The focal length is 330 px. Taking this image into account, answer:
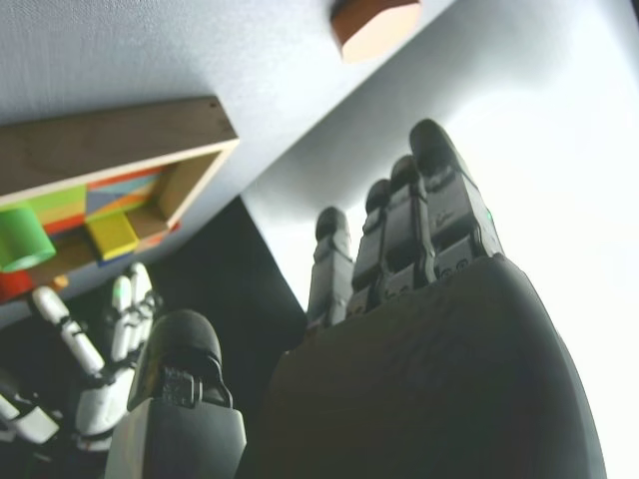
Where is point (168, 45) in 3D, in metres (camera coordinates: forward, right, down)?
(0.133, -0.071, -0.086)

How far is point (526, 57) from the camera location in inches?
13.24

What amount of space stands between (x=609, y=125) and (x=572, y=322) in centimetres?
26.8

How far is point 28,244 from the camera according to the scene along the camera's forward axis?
0.188 metres

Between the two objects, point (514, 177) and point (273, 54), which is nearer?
point (273, 54)

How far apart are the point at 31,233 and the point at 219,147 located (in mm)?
122

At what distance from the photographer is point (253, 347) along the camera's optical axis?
0.773m

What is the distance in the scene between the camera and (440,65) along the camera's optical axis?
38.5 centimetres

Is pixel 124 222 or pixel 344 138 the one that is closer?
pixel 124 222

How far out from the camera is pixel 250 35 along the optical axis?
153 mm

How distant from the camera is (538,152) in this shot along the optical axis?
1.253 feet

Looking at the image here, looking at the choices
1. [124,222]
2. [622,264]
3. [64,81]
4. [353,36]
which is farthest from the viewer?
[622,264]

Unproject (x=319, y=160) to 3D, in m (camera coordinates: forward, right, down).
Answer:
(0.533, -0.037, -0.154)

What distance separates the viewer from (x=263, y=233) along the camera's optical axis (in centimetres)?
67.6

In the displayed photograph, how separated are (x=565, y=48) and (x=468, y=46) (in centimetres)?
9.4

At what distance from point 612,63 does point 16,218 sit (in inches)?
19.31

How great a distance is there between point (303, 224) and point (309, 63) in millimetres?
413

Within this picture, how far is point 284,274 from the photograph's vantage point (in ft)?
2.340

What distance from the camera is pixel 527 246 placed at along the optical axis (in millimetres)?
443

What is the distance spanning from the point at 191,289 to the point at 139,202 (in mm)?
543

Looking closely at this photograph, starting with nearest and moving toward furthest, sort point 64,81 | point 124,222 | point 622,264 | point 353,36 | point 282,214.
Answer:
point 64,81 → point 353,36 → point 124,222 → point 622,264 → point 282,214

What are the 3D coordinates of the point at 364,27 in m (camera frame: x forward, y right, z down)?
(0.167, 0.012, -0.116)

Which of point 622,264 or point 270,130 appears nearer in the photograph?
point 270,130
